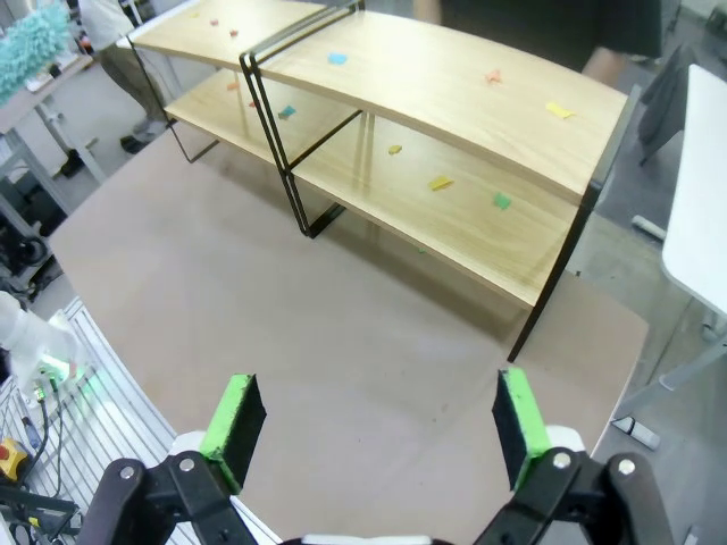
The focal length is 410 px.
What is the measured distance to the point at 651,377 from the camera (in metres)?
1.31

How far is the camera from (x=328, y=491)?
49.8 cm

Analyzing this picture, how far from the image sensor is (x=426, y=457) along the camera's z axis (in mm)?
509

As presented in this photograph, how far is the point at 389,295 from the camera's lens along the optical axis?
0.65 m

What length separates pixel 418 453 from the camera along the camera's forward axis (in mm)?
514

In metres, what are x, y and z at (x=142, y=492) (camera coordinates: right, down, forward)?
(-0.053, 0.051, 0.079)

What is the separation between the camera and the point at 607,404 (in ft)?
1.66

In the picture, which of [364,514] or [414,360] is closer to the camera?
[364,514]

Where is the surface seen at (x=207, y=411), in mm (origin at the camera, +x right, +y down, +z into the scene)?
(-241, 201, 574)

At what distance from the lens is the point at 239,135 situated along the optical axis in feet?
2.16

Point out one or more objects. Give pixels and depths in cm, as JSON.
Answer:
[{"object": "shelves", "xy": [454, 103], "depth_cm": 35.5}]

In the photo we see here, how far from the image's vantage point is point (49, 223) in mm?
1922

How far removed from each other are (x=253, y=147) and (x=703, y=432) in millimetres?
1795

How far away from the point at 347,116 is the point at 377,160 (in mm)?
128

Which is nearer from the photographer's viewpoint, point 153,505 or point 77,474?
point 153,505

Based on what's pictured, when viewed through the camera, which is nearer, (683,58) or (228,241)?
(228,241)

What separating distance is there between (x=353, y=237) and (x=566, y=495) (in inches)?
25.84

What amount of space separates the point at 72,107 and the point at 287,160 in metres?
4.11
